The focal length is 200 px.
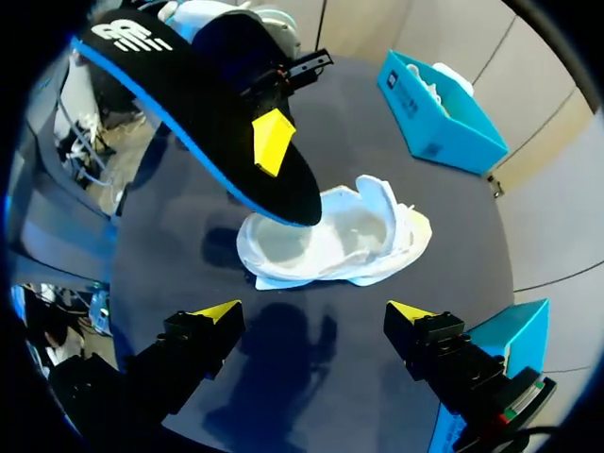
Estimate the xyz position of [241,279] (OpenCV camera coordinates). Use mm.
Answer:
(-108, 69, 271)

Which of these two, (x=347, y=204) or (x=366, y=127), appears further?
(x=366, y=127)

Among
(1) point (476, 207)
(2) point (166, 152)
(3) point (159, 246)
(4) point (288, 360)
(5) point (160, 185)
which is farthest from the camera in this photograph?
(1) point (476, 207)

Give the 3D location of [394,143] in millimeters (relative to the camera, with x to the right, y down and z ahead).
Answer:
(186, -208, 409)

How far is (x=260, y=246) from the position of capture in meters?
0.189

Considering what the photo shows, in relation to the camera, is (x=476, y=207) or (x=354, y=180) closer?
(x=354, y=180)

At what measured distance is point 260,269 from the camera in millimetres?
188

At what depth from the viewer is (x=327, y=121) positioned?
403 mm

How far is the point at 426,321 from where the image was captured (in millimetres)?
70

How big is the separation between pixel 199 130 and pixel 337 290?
10.52 inches

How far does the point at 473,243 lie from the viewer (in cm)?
35.5

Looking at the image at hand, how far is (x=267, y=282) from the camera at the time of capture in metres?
0.260

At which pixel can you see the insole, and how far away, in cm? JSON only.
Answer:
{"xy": [193, 113], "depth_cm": 6.6}

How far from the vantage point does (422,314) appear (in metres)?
0.081

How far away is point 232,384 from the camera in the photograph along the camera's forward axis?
0.700 feet

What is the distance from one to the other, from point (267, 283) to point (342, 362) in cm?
16.4

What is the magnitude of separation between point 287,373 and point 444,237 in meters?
0.379

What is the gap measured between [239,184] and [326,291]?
229 mm
